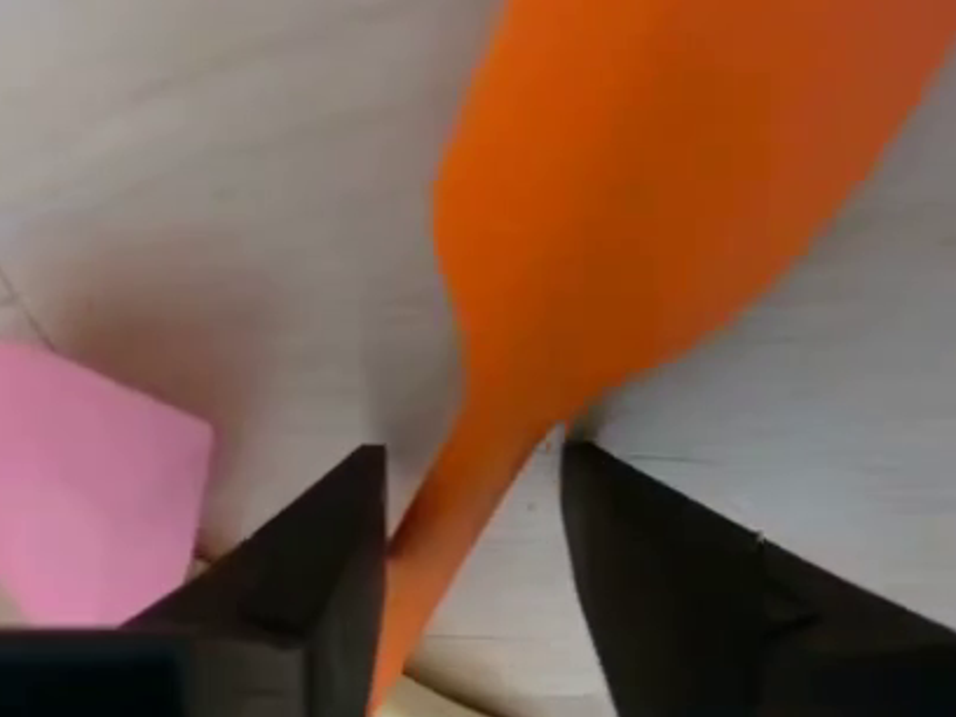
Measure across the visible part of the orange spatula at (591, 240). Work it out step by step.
Real size ≈ 3.5 cm
Edge pixels: (449, 139), (716, 330)
Apparent size = √((716 − 449)² + (330 − 139)²) = 328 px
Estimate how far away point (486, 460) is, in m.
0.095
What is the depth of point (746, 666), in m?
0.059
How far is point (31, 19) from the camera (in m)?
0.073
